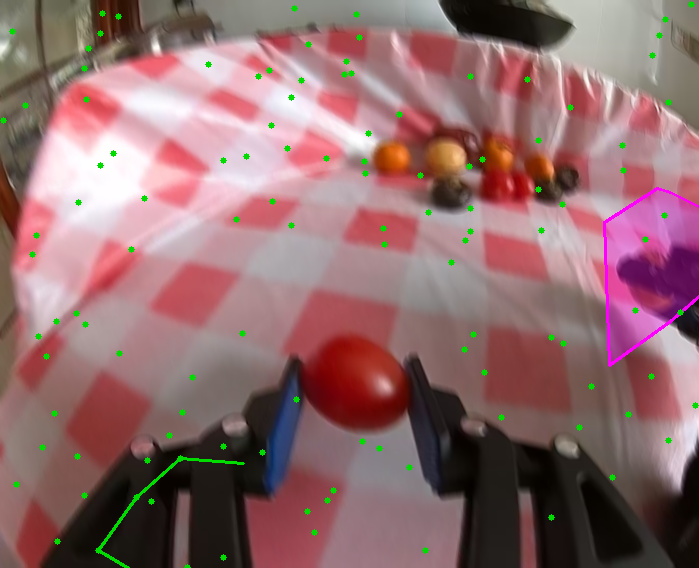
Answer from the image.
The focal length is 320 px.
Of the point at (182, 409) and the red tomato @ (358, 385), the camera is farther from the point at (182, 409).
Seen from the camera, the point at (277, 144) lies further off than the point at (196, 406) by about 0.16 m.
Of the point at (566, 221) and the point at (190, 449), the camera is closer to the point at (190, 449).
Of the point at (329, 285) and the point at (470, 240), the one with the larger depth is the point at (470, 240).
